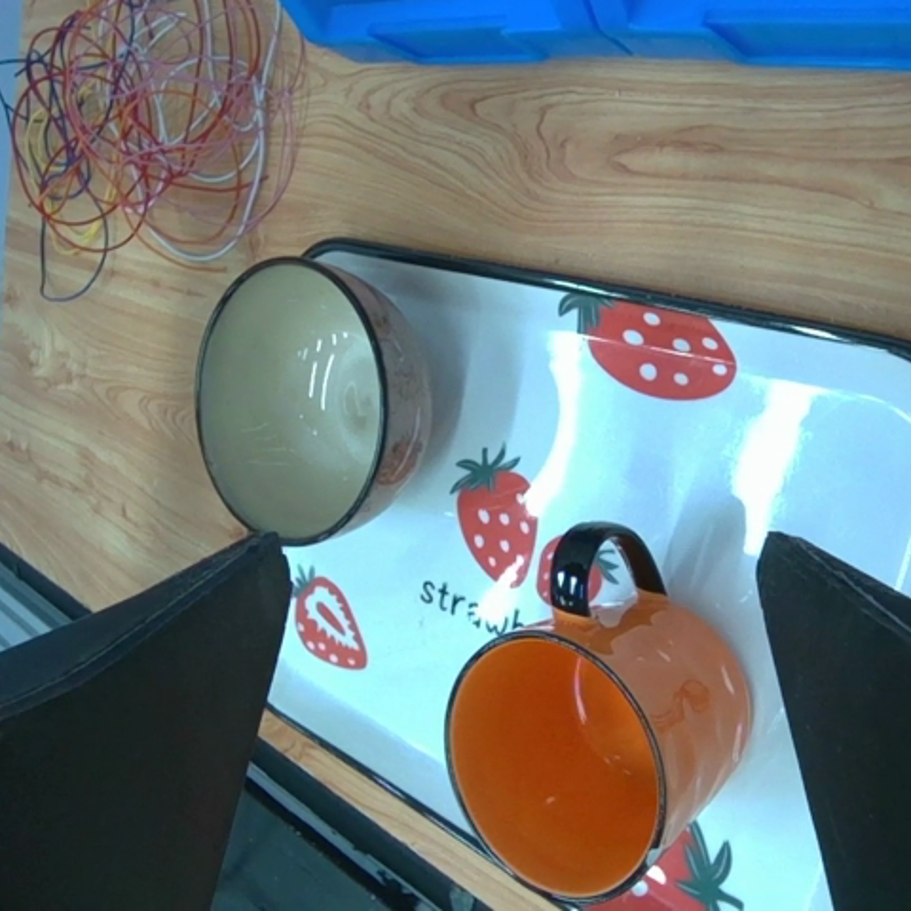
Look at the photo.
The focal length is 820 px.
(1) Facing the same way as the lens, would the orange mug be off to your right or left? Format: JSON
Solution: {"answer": "right"}
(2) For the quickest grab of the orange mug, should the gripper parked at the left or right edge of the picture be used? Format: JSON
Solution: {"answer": "right"}
